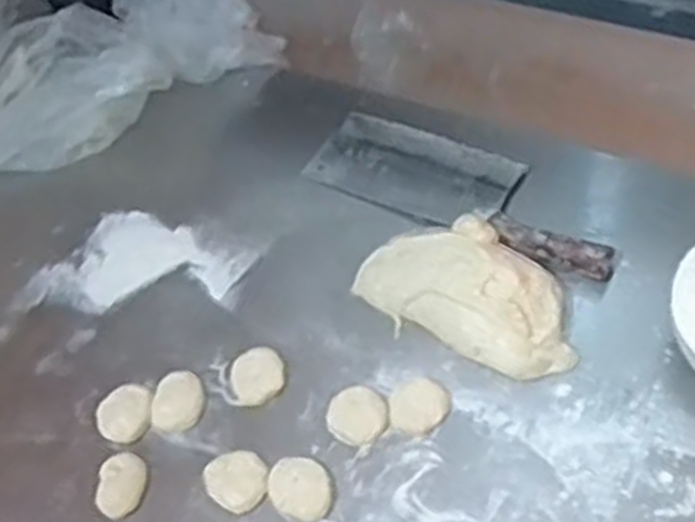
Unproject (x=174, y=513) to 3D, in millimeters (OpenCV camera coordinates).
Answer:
(-129, 189, 680)

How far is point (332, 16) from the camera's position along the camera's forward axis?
3.090ft

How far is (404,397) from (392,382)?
0.056ft

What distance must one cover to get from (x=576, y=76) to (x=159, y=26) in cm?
42.4

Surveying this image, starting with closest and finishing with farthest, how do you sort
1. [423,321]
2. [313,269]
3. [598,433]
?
[598,433]
[423,321]
[313,269]

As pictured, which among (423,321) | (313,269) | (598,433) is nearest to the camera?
(598,433)

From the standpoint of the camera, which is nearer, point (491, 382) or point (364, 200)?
point (491, 382)

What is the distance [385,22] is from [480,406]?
16.36 inches

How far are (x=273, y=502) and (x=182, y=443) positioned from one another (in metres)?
0.095

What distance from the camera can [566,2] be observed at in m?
0.712

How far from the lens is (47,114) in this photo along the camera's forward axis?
3.061ft

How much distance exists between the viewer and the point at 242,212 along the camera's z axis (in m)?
0.861

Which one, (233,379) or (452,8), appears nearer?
(233,379)

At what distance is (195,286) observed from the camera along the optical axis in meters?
0.803

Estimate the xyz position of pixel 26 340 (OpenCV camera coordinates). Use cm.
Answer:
(-27.6, 7.0, 80.6)

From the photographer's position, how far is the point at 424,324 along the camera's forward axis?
72.2 cm

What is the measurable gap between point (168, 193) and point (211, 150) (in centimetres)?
6.3

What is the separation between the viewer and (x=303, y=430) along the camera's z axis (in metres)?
0.703

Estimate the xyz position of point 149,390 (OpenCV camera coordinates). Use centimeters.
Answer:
(-16.0, 10.5, 74.6)

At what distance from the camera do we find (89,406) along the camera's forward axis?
29.26 inches

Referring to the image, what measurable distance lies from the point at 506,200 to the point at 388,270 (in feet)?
0.435

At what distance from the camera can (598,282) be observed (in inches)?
28.49
